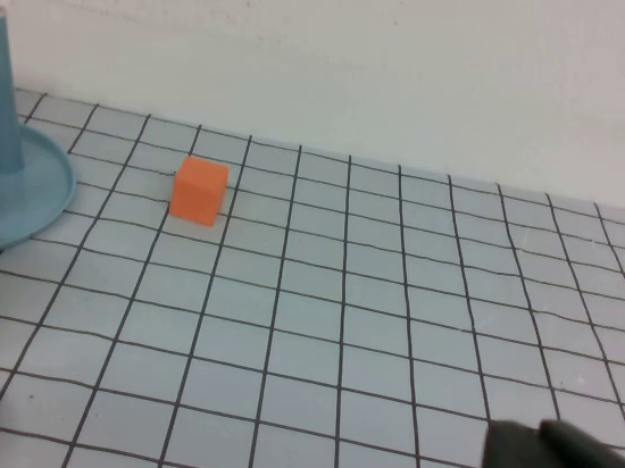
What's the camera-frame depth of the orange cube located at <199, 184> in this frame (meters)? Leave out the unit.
0.51
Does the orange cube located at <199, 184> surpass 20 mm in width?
Yes.
